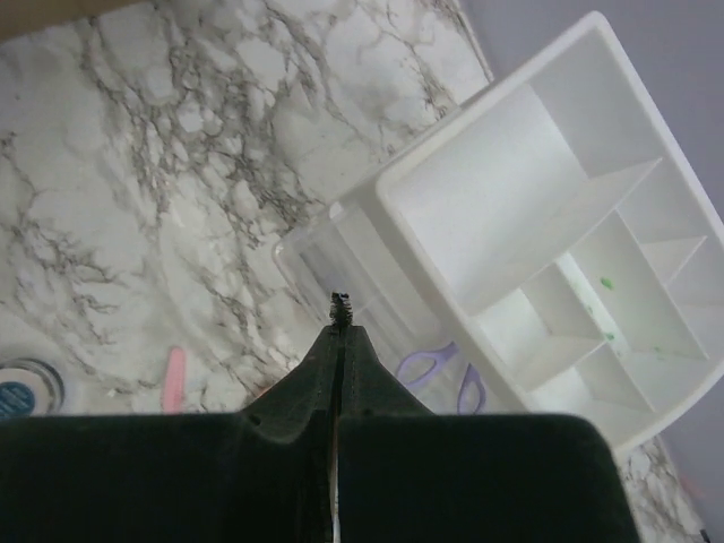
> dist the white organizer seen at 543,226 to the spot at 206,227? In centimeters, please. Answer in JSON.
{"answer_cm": 30}
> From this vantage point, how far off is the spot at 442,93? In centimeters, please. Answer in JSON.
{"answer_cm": 53}
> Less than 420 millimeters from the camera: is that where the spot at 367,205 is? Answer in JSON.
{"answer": true}
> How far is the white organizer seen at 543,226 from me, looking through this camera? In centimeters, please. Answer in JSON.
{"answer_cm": 31}
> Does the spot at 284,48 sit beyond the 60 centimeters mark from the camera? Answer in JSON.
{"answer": false}
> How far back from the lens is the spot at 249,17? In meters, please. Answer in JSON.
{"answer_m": 0.45}
